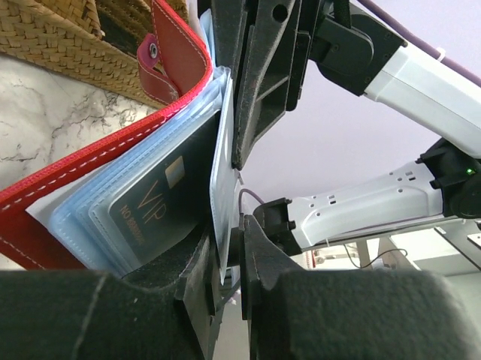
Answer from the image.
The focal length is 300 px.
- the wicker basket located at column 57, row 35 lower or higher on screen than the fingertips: higher
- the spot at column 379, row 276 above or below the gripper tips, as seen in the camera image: below
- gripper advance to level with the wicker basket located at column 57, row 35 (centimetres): 12.8
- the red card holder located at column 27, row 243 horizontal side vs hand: left
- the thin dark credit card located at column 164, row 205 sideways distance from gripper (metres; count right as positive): -0.021
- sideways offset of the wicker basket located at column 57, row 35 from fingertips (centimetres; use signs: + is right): -12.2
